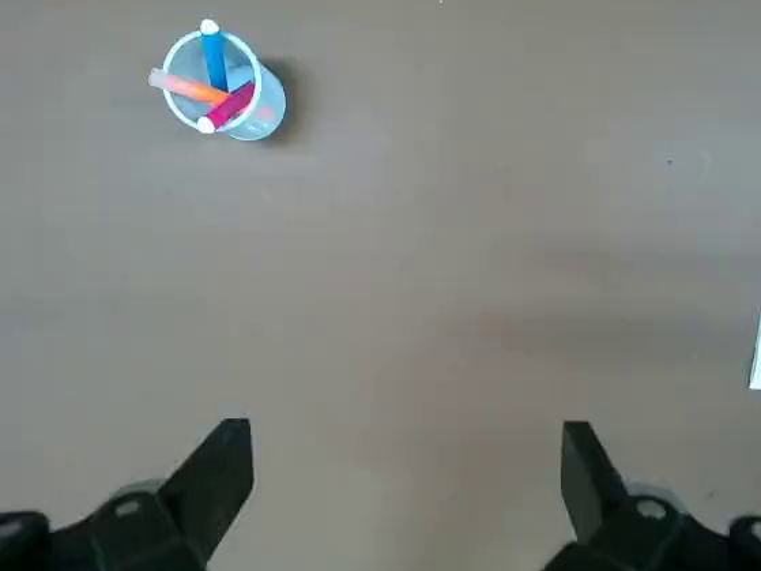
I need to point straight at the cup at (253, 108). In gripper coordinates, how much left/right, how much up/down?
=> Shift 17 centimeters left and 14 centimeters up.
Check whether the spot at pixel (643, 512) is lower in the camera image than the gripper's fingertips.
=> Yes.
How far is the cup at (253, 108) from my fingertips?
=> 41 centimeters, roughly.
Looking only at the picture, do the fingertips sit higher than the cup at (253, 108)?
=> No.
